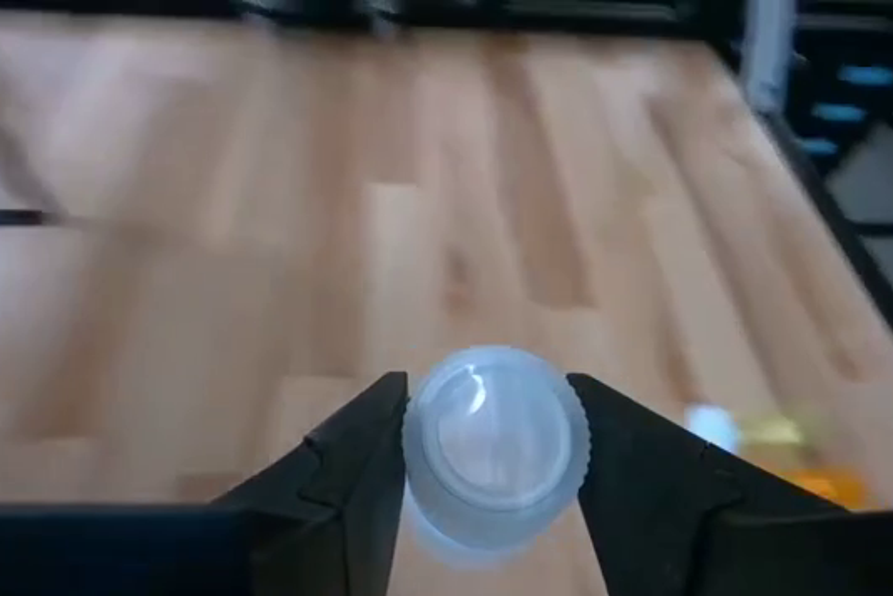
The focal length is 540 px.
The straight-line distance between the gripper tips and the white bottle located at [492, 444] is 2 cm.
